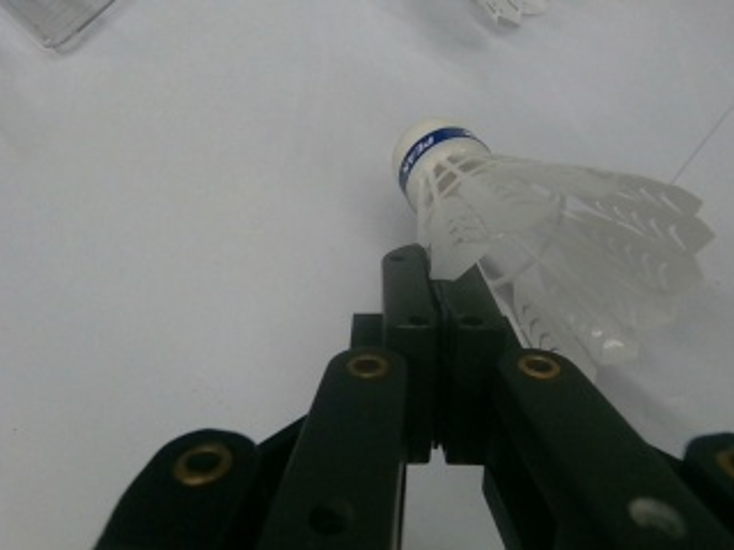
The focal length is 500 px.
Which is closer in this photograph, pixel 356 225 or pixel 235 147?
pixel 356 225

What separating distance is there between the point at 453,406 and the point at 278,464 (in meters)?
0.03

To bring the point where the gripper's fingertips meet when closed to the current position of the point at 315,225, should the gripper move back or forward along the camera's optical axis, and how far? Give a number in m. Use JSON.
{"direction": "forward", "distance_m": 0.056}

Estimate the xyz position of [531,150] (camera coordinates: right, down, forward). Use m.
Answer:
(0.054, -0.041, 0.162)

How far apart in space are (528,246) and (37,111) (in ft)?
0.70

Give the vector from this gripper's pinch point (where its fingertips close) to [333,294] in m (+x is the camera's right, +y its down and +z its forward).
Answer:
(-0.023, 0.000, 0.046)

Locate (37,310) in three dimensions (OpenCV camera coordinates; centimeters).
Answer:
(-11.7, 1.3, 18.1)

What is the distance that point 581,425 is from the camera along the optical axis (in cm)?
6.0

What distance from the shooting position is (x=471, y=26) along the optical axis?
0.18m

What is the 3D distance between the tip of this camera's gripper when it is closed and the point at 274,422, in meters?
0.07

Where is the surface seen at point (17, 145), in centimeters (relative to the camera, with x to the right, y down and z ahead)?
(-14.7, -5.5, 21.3)

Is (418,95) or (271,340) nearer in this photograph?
(271,340)

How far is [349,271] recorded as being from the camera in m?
0.16

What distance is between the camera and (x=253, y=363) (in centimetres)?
15.6

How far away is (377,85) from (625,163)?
9.0 cm

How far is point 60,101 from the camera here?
217 mm

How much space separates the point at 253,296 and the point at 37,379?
3.12 inches

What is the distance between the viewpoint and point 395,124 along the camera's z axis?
0.18 metres

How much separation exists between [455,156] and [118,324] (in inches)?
4.96

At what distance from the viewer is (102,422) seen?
0.523 feet

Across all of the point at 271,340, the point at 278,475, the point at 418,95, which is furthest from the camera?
the point at 418,95

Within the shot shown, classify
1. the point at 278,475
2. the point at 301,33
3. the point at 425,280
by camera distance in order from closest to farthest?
1. the point at 278,475
2. the point at 425,280
3. the point at 301,33

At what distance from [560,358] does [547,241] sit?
2.31 inches

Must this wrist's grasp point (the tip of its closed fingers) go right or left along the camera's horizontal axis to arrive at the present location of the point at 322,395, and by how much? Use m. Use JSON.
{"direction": "left", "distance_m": 0.019}

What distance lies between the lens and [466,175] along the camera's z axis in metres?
0.11

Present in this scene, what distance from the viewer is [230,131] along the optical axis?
0.19m

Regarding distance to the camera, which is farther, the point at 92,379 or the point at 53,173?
the point at 53,173
